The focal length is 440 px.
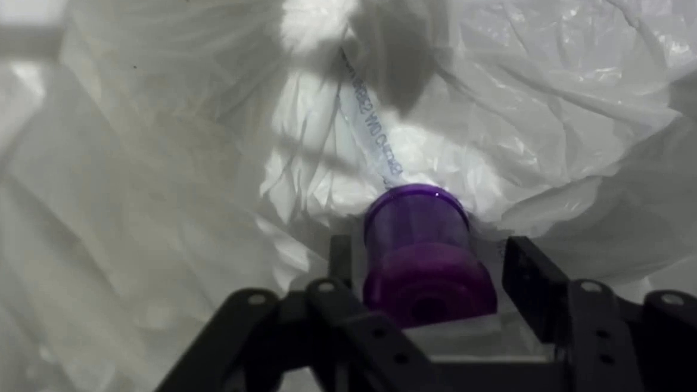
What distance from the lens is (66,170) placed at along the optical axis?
19.3cm

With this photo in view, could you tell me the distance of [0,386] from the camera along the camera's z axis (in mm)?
271

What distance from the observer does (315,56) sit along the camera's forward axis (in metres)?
0.162

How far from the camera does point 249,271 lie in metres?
0.207

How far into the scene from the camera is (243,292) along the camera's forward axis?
11.6 centimetres

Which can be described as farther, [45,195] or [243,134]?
[45,195]

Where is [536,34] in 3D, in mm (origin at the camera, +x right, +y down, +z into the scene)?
(66, -57, 155)

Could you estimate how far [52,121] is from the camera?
7.19 inches

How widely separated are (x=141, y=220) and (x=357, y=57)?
0.124m

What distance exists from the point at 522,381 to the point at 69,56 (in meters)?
0.187

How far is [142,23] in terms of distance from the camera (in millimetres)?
157

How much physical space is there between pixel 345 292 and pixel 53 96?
0.483 ft

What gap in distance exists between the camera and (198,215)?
0.649 feet

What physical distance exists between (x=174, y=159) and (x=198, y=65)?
0.043 meters

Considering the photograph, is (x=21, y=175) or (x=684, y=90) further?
(x=21, y=175)

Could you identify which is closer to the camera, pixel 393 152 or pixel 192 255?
pixel 393 152

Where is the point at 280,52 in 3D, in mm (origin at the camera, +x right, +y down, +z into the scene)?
(-25, -53, 162)

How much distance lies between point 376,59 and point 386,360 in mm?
111

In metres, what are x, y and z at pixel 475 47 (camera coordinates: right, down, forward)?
(0.046, -0.054, 0.158)

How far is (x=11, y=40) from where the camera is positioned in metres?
0.168

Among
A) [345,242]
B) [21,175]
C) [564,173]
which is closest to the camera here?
[345,242]

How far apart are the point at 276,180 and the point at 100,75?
7.8 centimetres

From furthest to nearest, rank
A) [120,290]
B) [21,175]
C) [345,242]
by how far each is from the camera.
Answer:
[120,290] > [21,175] > [345,242]
